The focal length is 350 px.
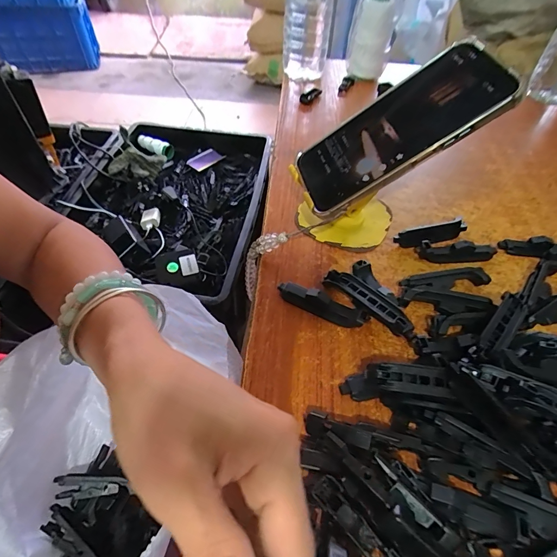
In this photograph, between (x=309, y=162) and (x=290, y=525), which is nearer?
(x=290, y=525)

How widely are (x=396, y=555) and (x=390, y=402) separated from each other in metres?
0.08

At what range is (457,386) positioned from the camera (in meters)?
0.23

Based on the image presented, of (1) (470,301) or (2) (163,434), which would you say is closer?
(2) (163,434)

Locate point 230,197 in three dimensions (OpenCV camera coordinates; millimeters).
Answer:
(-121, -203, 878)

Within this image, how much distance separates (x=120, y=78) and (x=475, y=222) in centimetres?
221.2

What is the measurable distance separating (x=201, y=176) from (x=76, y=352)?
0.81 metres

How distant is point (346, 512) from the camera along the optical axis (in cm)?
18.6

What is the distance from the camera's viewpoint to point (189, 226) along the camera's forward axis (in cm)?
83.1

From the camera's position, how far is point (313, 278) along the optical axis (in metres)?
0.31

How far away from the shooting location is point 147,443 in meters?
0.12

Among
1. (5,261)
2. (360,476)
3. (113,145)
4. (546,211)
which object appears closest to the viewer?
(360,476)

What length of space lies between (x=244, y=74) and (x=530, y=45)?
134.9cm

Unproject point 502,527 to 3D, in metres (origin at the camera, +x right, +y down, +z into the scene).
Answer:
(0.123, 0.138, 0.193)

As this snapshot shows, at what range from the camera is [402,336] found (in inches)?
10.78

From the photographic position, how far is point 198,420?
124 mm

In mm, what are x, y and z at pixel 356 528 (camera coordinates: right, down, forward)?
(41, 130, 182)

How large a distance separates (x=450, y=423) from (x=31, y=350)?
30.7 centimetres

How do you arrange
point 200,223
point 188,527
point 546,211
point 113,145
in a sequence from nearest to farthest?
point 188,527, point 546,211, point 200,223, point 113,145

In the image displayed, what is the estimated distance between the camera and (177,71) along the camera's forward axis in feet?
6.57

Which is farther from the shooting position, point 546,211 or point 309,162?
point 546,211

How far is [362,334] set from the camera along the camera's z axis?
0.27 m
